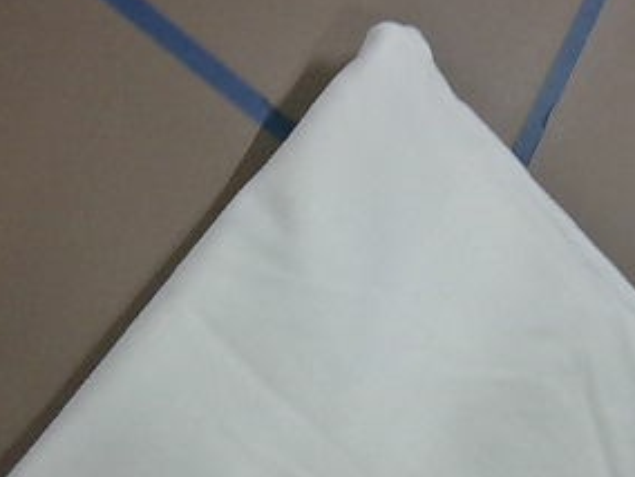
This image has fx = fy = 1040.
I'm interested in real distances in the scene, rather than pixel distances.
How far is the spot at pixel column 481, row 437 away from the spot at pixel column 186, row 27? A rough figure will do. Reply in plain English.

The vector from the spot at pixel column 481, row 437 to the spot at pixel column 186, row 27 has a length of 18cm.

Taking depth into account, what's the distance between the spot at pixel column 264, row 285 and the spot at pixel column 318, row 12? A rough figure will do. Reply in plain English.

Taking depth into account, the spot at pixel column 264, row 285 and the spot at pixel column 318, row 12 are 11cm apart.

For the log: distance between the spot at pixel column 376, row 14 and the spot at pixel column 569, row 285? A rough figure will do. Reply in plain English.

The real-world distance between the spot at pixel column 376, row 14 and the spot at pixel column 569, row 285 is approximately 13cm.

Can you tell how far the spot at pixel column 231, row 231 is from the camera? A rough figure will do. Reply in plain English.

In this image, the depth of the spot at pixel column 231, row 231 is roughly 36cm.

